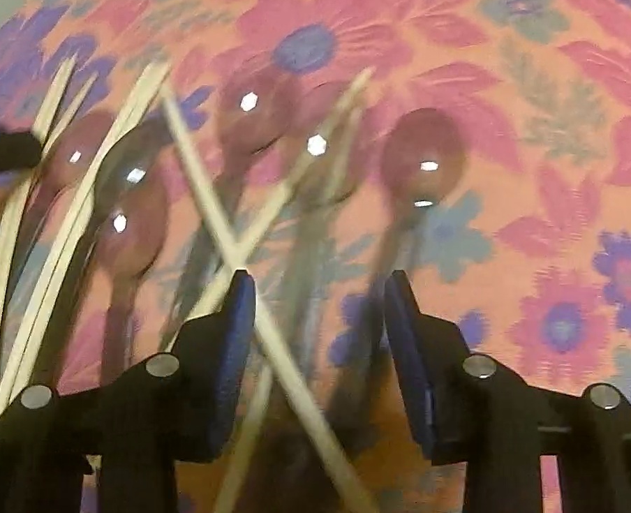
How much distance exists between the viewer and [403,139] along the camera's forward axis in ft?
0.563

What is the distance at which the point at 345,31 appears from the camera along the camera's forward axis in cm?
20.1

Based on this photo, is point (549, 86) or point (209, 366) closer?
point (209, 366)

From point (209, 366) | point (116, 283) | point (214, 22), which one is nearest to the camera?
point (209, 366)

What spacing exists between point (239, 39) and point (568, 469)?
0.231 metres

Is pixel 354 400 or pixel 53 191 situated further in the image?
pixel 53 191

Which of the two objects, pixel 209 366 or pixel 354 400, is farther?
pixel 354 400

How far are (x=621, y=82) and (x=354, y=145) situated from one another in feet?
0.510

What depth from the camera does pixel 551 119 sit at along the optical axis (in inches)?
6.64

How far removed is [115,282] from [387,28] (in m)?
0.180

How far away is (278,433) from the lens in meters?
0.134

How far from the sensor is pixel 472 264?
14.9 cm

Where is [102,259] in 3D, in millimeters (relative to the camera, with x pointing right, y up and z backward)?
(-85, -4, -158)

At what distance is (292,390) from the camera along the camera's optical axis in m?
0.137

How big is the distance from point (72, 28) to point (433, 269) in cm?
27.9

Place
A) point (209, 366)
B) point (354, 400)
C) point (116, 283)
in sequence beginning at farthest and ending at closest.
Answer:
point (116, 283)
point (354, 400)
point (209, 366)

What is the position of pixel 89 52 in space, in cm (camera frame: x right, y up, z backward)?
(-14.4, 12.1, -21.9)

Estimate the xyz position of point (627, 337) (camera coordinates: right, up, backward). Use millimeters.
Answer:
(116, -36, -129)

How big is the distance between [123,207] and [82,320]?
0.050 m

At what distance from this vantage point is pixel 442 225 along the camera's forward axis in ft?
0.511

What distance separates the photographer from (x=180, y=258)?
6.32 inches

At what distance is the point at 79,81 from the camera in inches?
8.24

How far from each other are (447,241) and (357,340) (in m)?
0.049
